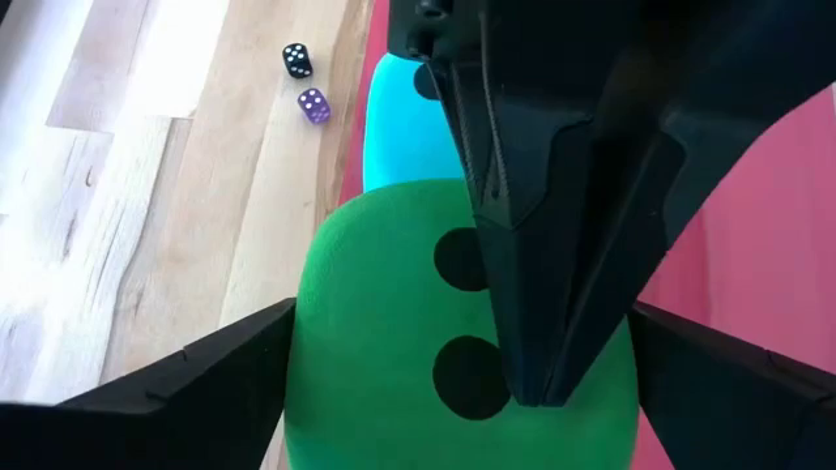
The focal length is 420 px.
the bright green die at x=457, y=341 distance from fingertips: 2.2 cm
